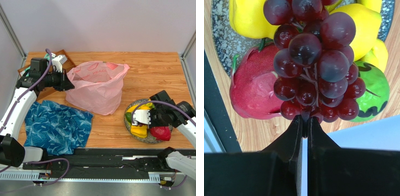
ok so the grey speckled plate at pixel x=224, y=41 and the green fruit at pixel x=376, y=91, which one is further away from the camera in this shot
The grey speckled plate
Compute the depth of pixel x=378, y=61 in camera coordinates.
~0.265 metres
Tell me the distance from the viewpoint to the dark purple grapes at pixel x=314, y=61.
~0.108 metres
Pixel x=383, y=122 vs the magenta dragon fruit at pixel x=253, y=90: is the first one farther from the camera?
Yep
